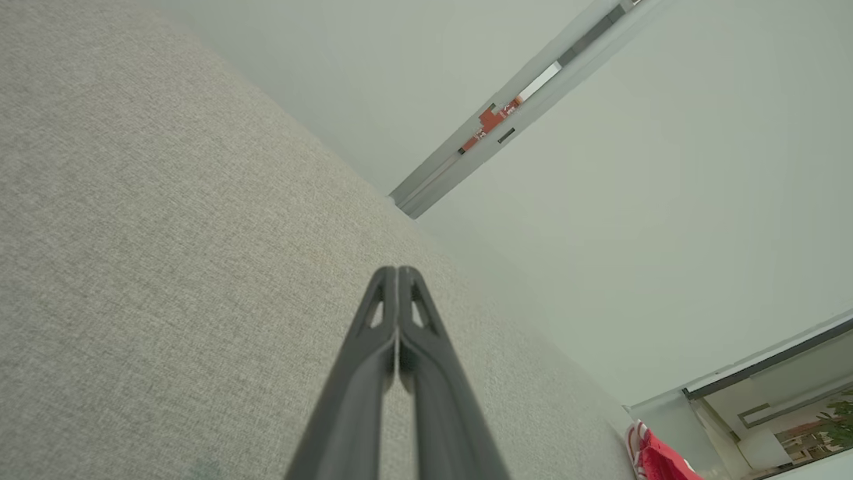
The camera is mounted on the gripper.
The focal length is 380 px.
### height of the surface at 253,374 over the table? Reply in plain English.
The surface at 253,374 is 0.0 cm above the table.

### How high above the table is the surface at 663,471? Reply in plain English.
Relative to the table, the height of the surface at 663,471 is 2.2 cm.

